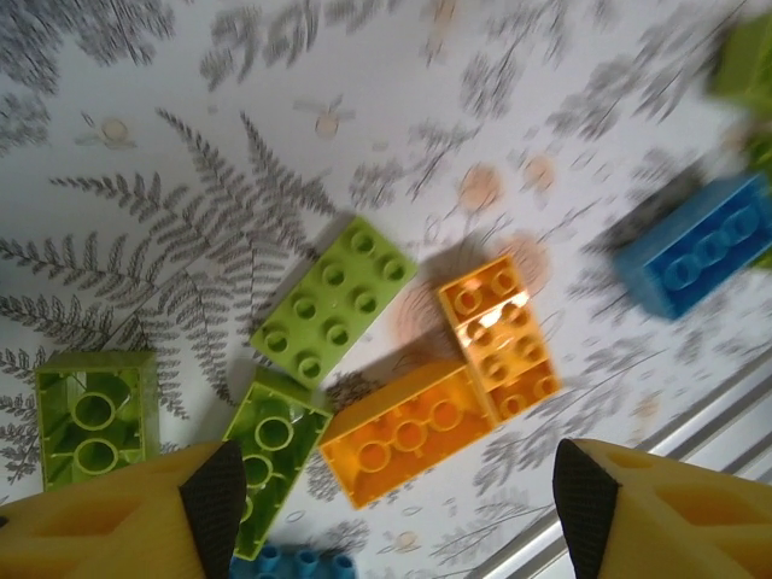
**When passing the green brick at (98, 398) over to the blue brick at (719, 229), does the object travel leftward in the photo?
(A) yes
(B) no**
(B)

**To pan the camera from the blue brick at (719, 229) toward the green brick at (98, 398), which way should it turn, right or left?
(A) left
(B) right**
(A)

